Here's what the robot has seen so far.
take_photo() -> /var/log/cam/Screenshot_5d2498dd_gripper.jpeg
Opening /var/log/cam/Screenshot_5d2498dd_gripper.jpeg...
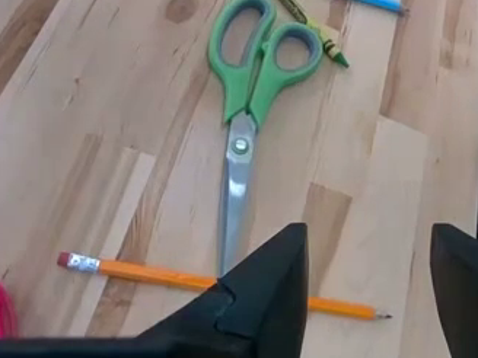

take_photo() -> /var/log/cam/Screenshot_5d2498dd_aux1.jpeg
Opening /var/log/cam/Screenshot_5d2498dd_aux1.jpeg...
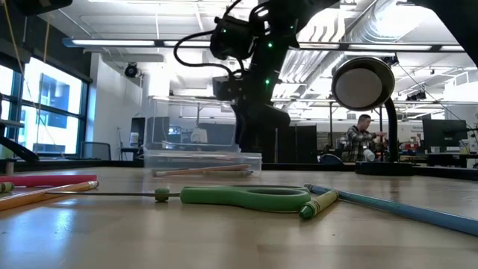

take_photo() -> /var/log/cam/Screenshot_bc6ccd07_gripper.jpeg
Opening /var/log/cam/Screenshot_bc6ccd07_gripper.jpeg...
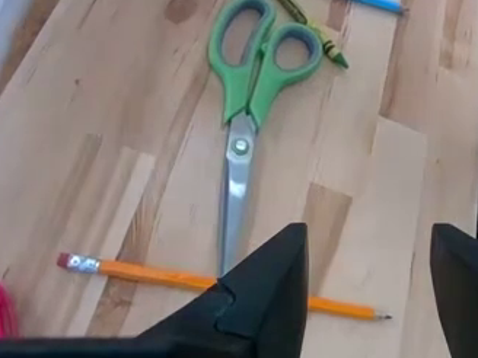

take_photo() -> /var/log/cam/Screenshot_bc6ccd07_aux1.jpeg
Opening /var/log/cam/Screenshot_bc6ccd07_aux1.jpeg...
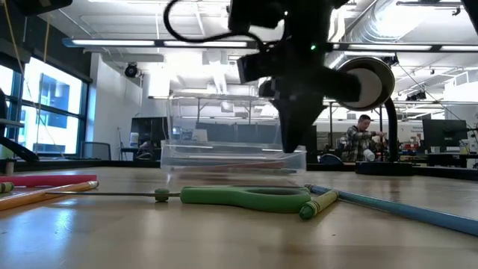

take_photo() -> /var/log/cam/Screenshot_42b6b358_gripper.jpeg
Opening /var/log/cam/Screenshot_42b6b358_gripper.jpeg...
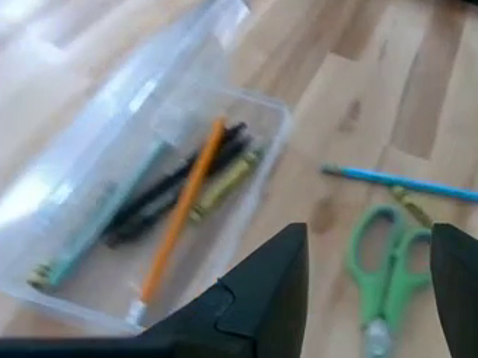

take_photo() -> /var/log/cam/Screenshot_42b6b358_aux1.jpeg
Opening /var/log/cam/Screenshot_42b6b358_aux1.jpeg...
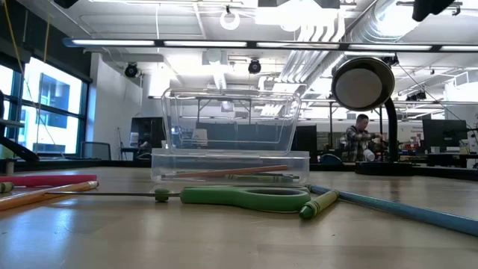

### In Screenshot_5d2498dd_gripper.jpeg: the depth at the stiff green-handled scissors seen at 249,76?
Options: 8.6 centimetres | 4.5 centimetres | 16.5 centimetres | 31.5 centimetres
31.5 centimetres

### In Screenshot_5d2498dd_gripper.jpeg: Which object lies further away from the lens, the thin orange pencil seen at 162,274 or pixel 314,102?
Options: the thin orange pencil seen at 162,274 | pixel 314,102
pixel 314,102

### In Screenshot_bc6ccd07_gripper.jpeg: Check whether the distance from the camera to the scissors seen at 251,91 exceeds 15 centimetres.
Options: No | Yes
Yes

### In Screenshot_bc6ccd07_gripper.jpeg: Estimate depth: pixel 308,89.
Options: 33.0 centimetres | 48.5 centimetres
33.0 centimetres

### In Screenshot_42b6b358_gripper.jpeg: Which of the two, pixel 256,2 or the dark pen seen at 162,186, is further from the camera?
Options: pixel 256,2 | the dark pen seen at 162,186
pixel 256,2

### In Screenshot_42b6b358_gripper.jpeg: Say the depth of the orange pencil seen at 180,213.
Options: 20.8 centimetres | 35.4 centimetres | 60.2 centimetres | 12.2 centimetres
35.4 centimetres

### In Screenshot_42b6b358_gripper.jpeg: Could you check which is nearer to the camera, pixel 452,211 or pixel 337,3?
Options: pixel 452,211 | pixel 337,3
pixel 452,211

